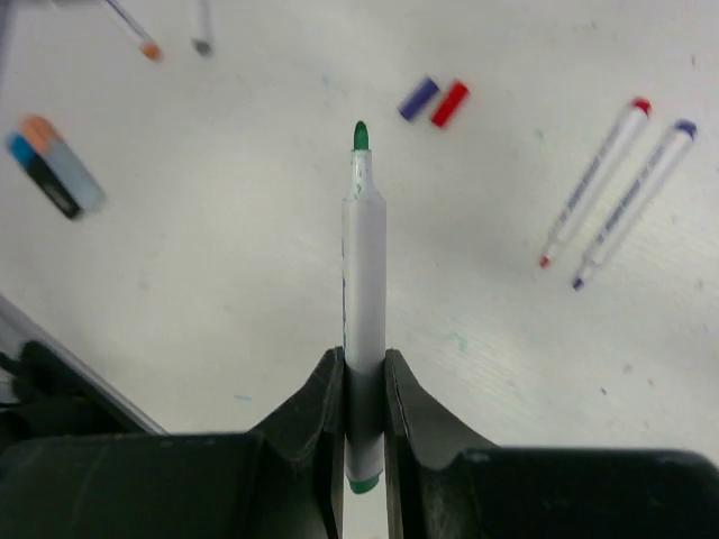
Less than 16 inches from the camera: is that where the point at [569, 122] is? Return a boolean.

true

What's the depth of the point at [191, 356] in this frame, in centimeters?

39.5

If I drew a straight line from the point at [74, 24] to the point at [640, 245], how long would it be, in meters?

0.506

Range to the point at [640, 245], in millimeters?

266

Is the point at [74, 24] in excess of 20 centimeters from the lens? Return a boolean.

true

